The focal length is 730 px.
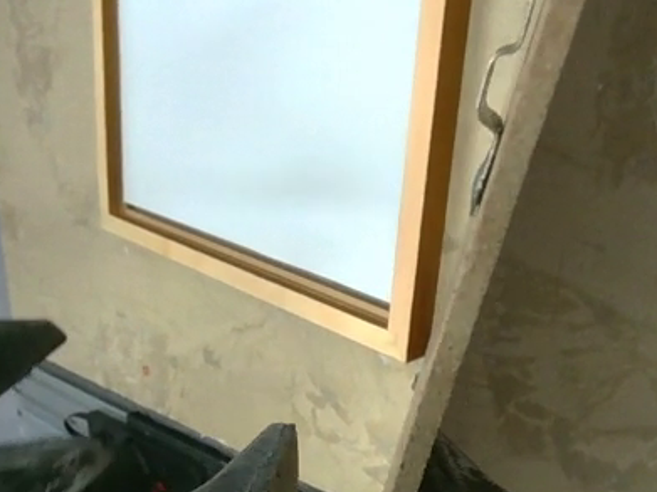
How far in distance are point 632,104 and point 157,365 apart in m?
0.453

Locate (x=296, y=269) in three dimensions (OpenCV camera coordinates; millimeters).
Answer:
(-20, 16, 475)

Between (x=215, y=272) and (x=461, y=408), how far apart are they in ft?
0.687

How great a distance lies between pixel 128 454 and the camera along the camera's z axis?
647 millimetres

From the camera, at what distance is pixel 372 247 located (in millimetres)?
424

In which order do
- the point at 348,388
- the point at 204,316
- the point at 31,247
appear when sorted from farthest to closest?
the point at 31,247 > the point at 204,316 > the point at 348,388

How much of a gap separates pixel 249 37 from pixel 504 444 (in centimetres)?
29.3

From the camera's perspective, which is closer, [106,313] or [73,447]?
[73,447]

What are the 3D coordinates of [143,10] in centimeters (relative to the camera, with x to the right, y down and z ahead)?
(-13.5, -17.2, 56.0)

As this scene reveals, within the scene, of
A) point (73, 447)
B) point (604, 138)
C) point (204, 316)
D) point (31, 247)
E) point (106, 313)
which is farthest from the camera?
point (31, 247)

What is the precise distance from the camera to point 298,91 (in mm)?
452

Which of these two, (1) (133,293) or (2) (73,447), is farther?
(1) (133,293)

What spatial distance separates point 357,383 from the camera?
451mm

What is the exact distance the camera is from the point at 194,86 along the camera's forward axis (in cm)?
52.7

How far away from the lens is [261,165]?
1.599 feet

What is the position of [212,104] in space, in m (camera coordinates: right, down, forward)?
(-0.079, -0.095, 0.515)

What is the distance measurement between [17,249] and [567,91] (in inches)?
26.03

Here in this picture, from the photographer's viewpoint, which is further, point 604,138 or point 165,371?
point 165,371

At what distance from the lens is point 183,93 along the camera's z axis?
538 millimetres

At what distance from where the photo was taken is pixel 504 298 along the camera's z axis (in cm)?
36.4

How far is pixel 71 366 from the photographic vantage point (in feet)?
2.490

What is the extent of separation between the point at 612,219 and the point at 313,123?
19.5 cm

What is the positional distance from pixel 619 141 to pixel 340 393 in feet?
0.780
